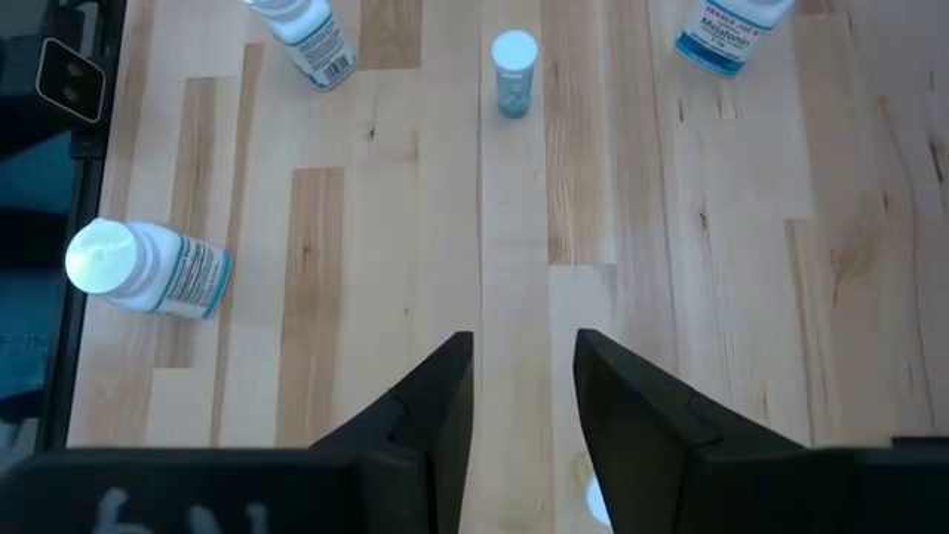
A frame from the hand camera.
Tell me if the bottle located at (x=156, y=272) would slide into a 7cm opening without touching the sides. Write 1 for yes and 0 for no.
Answer:
1
How wide do my fingers need to spread to hold the white cap located at (x=104, y=251)?
Answer:
3.8cm
Looking at this photo, what's the depth of the bottle located at (x=156, y=272)?
Answer:
26.3cm
